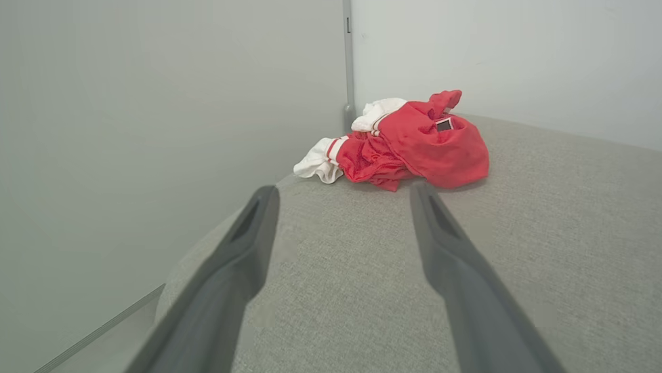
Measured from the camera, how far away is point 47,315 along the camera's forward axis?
498 mm

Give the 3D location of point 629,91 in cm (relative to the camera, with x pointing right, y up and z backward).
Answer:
(53.2, 16.8, -52.7)

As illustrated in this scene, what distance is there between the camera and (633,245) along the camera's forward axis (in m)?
0.250

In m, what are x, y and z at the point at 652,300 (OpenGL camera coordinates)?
(0.225, -0.082, -0.211)

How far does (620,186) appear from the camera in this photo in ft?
1.039

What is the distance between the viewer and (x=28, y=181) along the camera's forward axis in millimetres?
434

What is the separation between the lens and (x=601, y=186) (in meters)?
0.320

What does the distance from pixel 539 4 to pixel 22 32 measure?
30.53 inches

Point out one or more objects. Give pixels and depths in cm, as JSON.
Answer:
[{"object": "garment", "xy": [416, 143], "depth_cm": 32.4}]

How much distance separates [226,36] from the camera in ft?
1.927

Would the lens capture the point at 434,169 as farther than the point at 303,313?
Yes

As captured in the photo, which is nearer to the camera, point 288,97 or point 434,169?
point 434,169

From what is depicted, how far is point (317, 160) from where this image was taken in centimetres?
39.2

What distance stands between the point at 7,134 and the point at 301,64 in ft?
1.669

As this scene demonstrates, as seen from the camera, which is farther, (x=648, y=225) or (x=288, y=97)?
(x=288, y=97)

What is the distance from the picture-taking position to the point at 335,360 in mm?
230

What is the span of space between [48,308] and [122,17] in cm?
42.5

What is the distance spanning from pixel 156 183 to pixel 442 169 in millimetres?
471
